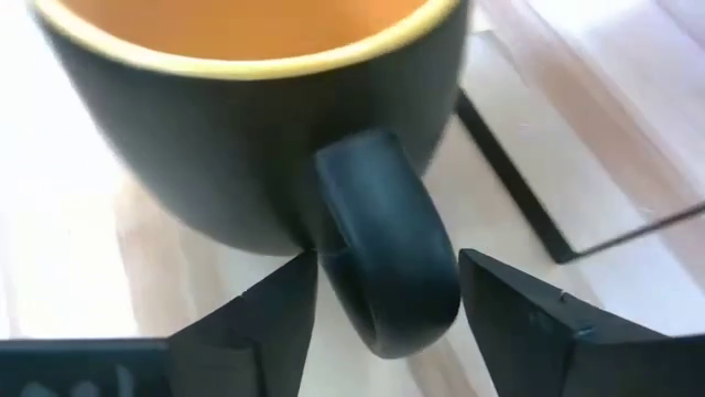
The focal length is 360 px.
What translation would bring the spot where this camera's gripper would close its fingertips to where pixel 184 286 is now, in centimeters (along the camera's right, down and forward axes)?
(-8.0, 1.7, 3.8)

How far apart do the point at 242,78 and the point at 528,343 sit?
74 mm

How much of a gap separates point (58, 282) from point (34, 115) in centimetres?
9.1

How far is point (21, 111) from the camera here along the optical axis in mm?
177

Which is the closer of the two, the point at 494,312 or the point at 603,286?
the point at 494,312

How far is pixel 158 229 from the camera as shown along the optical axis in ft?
0.51

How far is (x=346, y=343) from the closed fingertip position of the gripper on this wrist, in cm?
5.1

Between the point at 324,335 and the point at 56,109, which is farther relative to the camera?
the point at 56,109

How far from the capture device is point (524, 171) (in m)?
0.17

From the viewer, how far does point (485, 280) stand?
88mm

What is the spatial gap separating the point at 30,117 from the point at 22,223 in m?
0.06

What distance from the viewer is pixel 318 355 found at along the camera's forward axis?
138 millimetres

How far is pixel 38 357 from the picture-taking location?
0.115ft

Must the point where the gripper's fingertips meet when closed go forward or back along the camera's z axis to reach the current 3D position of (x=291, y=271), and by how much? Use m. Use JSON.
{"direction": "back", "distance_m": 0.023}

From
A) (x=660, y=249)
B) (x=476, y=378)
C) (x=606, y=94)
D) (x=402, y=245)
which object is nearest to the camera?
(x=402, y=245)

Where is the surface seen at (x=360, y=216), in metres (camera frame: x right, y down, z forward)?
(0.001, 0.003, 0.071)

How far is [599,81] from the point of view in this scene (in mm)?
197

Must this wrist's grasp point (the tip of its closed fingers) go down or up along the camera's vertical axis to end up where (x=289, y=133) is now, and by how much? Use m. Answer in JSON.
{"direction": "up", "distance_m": 0.031}

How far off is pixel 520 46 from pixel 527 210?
10.3cm

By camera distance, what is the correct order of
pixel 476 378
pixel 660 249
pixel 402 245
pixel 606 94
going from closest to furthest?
pixel 402 245 < pixel 476 378 < pixel 660 249 < pixel 606 94

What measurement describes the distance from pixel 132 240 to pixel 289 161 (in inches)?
4.58

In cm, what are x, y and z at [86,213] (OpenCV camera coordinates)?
(-11.9, 0.6, 15.8)

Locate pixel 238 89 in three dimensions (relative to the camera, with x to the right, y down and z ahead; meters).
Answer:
(-0.020, -0.019, 0.062)

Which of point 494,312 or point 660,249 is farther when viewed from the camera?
point 660,249

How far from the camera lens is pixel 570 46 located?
206 mm

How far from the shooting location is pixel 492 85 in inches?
7.60

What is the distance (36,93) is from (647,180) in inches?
12.19
